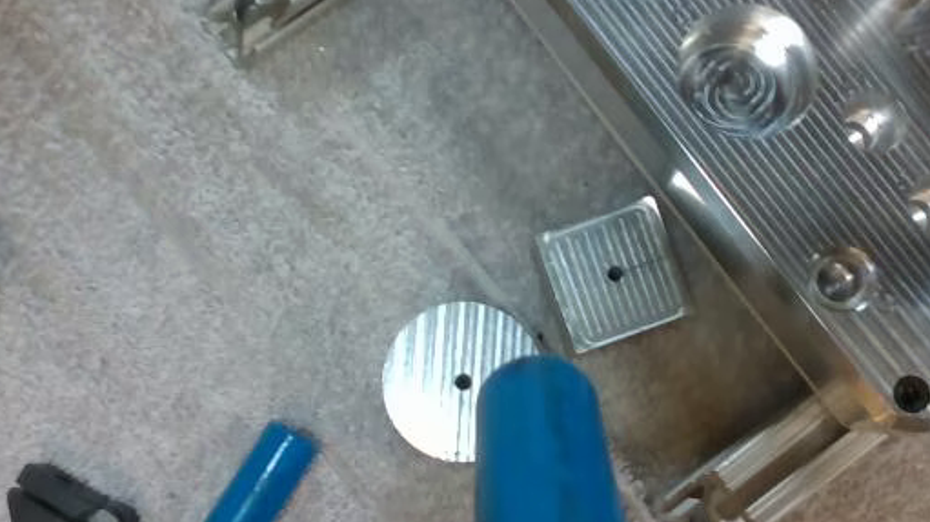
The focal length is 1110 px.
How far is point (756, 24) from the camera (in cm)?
32.7
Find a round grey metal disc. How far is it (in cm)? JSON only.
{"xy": [432, 379], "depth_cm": 33.7}
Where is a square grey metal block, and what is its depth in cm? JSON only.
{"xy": [616, 277], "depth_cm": 34.3}
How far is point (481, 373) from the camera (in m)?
0.34
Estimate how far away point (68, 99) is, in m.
0.37
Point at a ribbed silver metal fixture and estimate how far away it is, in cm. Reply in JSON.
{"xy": [778, 4], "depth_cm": 32.8}
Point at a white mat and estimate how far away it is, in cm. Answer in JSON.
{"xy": [86, 115], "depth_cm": 37.3}
